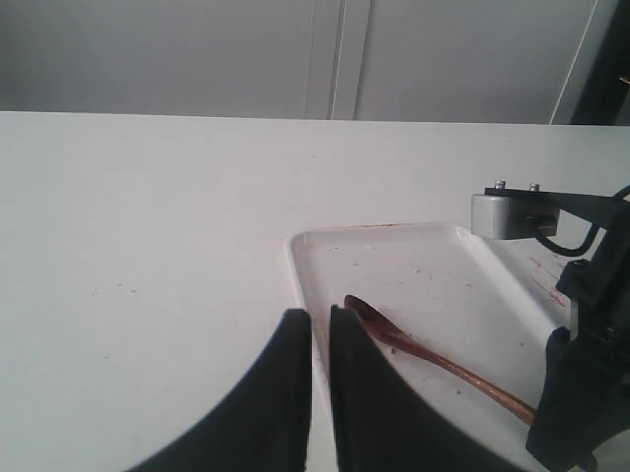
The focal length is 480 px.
Query: Which one is closer up, the point at (x=439, y=454) or the point at (x=61, y=142)? Tell me briefly.
Result: The point at (x=439, y=454), it seems.
Query: The point at (x=151, y=403) vs the point at (x=455, y=457): is the first one farther from the camera? (Y/N)
Result: Y
Query: nearer the camera? the point at (x=221, y=315) or the point at (x=200, y=400)
Tell me briefly.
Result: Going with the point at (x=200, y=400).
Query: From the camera, how far is the point at (x=565, y=447) (centimeters)? Tell me briefly.
Result: Somewhere near 27.8 cm.
Query: Tell me how far it is between the point at (x=455, y=457) and the point at (x=565, y=447). Give it in centimeters. Answer in a sentence.
Result: My estimate is 26.8 cm.
